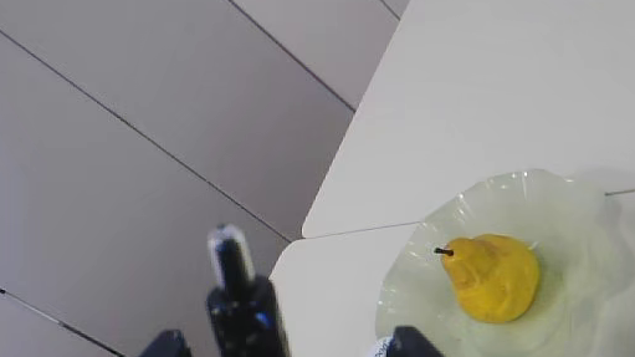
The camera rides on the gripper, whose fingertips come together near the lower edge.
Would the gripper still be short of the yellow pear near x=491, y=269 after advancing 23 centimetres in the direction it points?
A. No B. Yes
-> B. Yes
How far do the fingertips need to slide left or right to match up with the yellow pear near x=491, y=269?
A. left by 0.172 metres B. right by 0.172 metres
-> B. right by 0.172 metres
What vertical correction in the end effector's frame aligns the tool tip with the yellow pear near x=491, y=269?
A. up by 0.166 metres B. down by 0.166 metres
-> B. down by 0.166 metres
